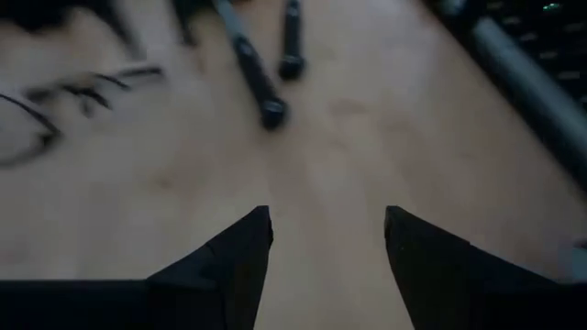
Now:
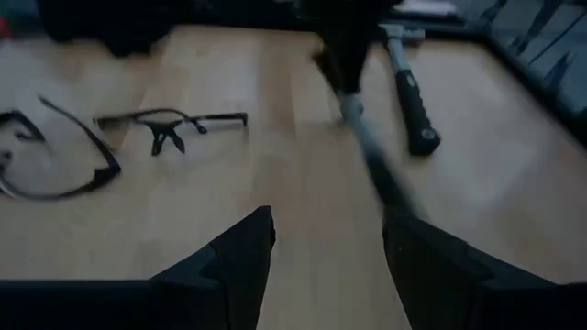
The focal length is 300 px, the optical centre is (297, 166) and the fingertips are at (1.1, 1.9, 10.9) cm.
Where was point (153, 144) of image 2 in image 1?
[82, 106]
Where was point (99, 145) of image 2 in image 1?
[36, 115]
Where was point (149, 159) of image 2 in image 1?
[83, 119]
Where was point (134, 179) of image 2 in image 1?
[73, 137]
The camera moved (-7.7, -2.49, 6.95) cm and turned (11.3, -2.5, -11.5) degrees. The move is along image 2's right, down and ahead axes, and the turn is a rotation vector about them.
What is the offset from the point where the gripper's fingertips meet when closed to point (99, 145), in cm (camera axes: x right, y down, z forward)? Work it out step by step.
Same point in image 1: (36, 115)
Lens distortion: small, but there's too little parallax to triangulate reliably
Estimated depth ≈ 28.1 cm
Right of the camera ≈ -18.7 cm
Down from the camera ≈ -2.0 cm
Offset = (right, down, depth) − fingertips = (-18.7, -2.0, 28.1) − (1.1, 1.9, 10.9) = (-19.8, -3.9, 17.2) cm
Between the fingers? no
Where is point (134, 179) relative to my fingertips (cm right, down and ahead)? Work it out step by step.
Same point in image 1: (73, 137)
Lens distortion: small
Without the rotation = (73, 137) rotated by (-11.3, 2.5, 11.5) degrees = (99, 155)
Disparity in x = 99 − 134 = -35 px
Pixels from centre = 99 − 297 = -198 px
Depth = (focal length × move right − pixels from centre × move ahead) ÷ disparity = (300 × (-7.7) − (-198) × 6.95) ÷ (-35) = (-2310 − (-1376.1)) ÷ (-35) = -933.9 ÷ (-35) = 26.7 cm
Right of the camera ≈ -14.7 cm
Down from the camera ≈ 1.1 cm
Offset = (right, down, depth) − fingertips = (-14.7, 1.1, 26.7) − (1.1, 1.9, 10.9) = (-15.8, -0.8, 15.8) cm
Between the fingers? no
